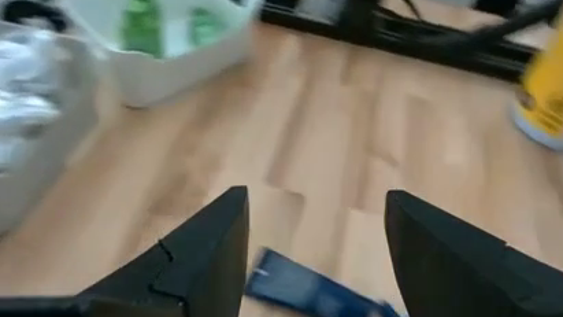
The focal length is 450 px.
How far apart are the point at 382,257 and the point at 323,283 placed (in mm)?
73

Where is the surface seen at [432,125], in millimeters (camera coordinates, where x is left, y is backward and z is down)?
(-176, -518, -39)

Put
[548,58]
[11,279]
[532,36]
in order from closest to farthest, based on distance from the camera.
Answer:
[11,279] → [548,58] → [532,36]

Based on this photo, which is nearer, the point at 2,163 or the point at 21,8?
the point at 2,163

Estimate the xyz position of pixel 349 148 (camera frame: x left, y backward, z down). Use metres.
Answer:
(-0.073, -0.479, -0.011)

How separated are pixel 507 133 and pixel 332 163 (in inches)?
8.82

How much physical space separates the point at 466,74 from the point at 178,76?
0.380 metres

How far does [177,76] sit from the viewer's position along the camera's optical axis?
48.4cm

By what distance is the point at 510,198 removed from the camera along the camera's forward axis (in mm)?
457

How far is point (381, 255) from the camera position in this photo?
39.7cm

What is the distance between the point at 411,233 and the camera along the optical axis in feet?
0.296

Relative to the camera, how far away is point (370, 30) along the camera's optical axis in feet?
1.963

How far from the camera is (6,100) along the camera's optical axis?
0.376 meters

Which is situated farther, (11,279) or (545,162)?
(545,162)

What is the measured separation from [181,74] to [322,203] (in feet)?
0.693

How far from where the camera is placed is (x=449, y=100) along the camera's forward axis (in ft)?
1.809

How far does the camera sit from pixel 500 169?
18.98 inches

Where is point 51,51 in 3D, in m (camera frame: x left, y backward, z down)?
(0.223, -0.419, -0.104)

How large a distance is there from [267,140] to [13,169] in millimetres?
236

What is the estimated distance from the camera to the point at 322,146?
47.7 centimetres

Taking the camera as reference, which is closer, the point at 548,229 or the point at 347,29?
the point at 548,229

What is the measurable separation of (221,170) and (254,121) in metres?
0.079

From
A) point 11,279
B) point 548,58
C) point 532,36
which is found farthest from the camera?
point 532,36
